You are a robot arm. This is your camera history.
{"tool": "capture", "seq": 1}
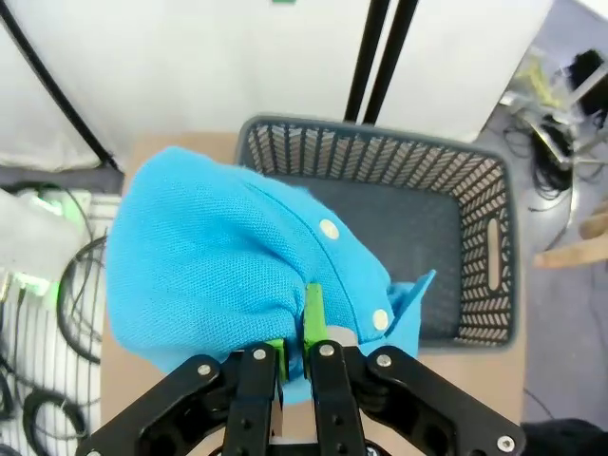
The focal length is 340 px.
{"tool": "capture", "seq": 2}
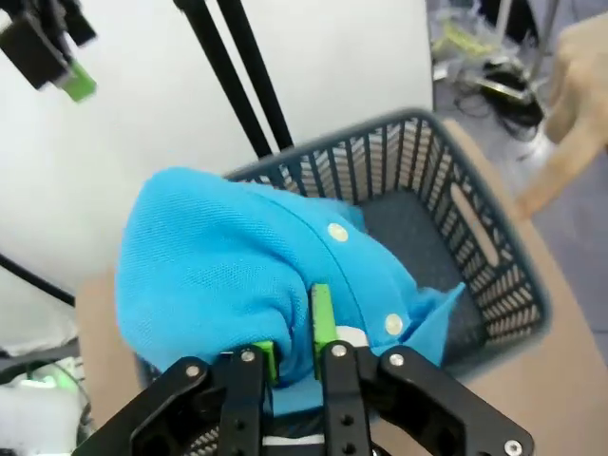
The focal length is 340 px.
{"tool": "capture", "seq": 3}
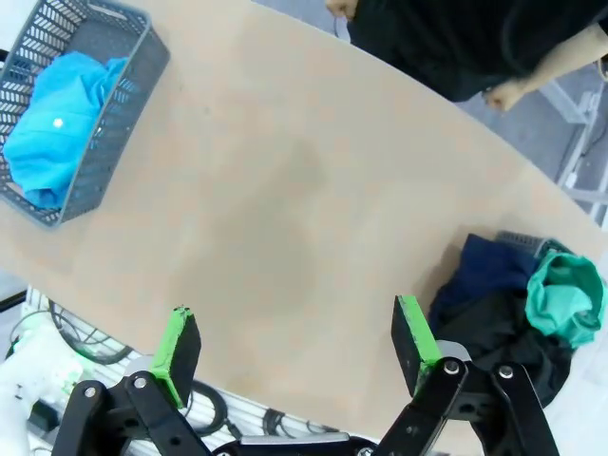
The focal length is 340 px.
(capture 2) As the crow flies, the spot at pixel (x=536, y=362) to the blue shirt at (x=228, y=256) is 0.33m.
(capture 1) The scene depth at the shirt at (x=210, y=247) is 0.13m.
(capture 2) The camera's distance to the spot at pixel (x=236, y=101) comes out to 0.42m.
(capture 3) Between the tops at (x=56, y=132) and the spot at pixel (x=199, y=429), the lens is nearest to the tops at (x=56, y=132).
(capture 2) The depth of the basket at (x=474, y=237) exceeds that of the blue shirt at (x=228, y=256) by 0.16m.
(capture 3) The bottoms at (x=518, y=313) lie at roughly 0.41m from the camera.
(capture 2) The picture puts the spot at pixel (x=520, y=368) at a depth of 0.28m.
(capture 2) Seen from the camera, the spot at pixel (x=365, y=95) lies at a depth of 0.94m.
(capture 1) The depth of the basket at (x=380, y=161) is 0.41m.
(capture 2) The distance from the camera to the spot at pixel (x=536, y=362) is 0.28m.
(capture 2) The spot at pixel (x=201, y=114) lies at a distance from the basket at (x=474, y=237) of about 0.53m.
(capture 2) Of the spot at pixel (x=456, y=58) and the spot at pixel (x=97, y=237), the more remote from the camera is the spot at pixel (x=456, y=58).
